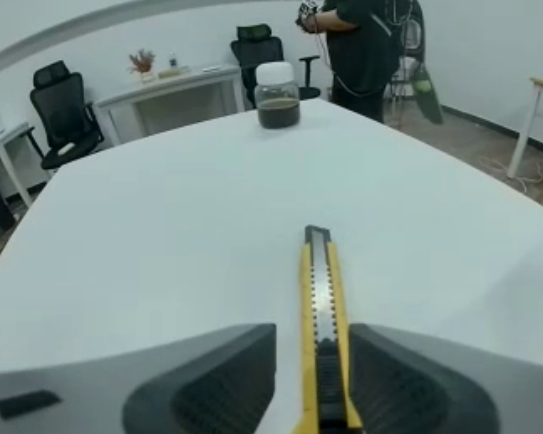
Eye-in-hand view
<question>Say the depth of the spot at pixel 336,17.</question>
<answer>Approximately 35.6 inches.</answer>
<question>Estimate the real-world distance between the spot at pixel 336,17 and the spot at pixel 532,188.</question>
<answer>71.2 inches</answer>
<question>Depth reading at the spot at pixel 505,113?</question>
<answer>Approximately 73.7 inches.</answer>
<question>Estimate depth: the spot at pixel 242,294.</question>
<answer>The camera is 7.0 inches from the spot at pixel 242,294.</answer>
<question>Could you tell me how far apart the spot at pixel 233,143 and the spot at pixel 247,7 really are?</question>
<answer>Somewhere around 99.0 inches.</answer>
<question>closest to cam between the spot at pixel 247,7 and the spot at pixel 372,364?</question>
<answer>The spot at pixel 372,364, it seems.</answer>
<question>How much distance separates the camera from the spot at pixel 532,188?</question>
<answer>Roughly 50.2 inches.</answer>
